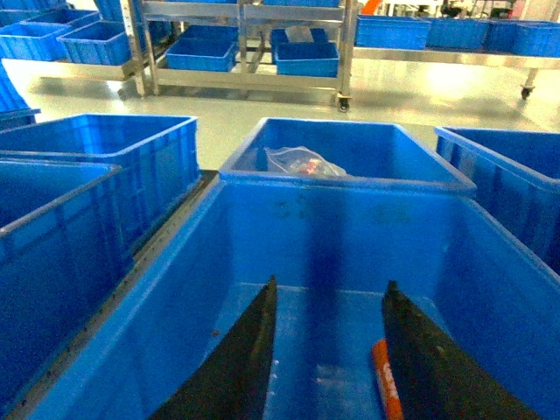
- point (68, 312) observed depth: 15.7 inches.
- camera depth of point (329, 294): 19.3 inches.
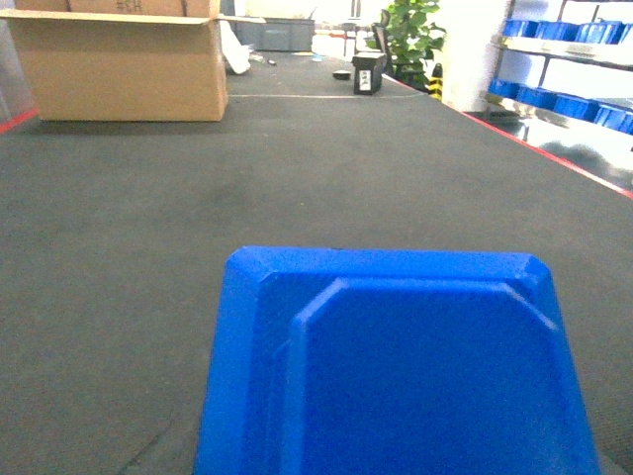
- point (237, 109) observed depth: 48.3 inches.
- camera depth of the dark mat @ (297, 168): 31.7 inches.
